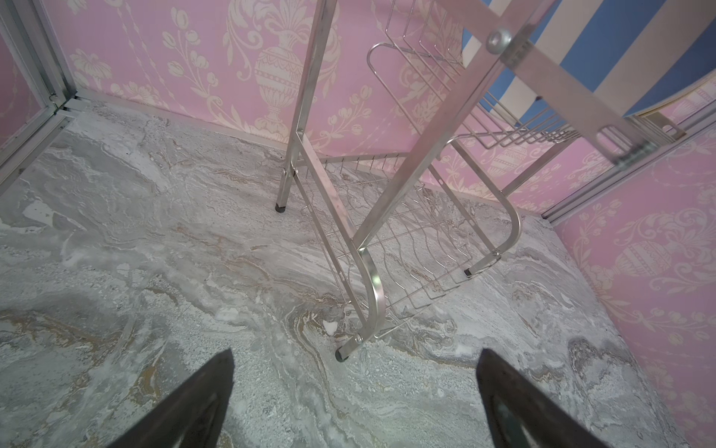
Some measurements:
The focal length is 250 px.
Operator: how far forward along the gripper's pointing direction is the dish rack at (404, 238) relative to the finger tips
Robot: Approx. 363mm.
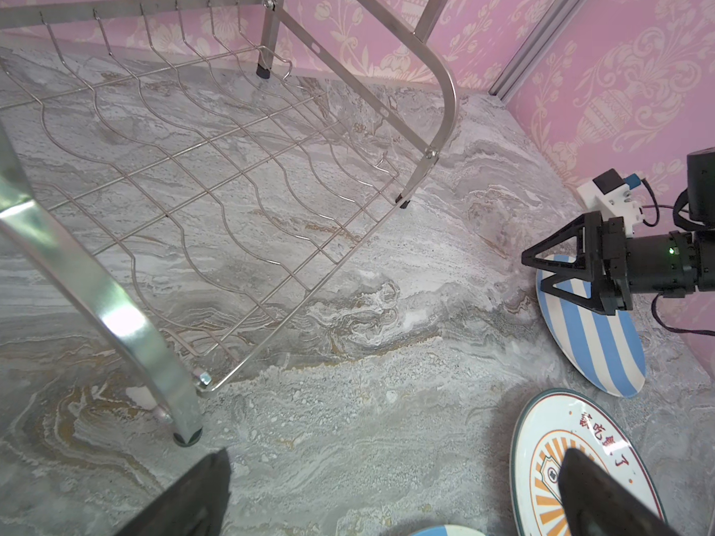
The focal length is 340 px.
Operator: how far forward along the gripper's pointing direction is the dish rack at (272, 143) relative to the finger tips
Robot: Approx. 339mm.
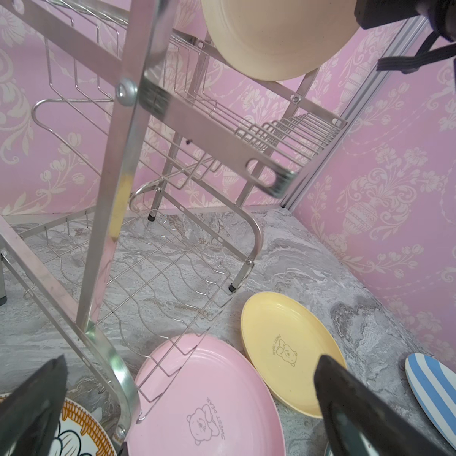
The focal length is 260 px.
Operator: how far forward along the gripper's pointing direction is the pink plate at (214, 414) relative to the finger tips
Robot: Approx. 135mm.
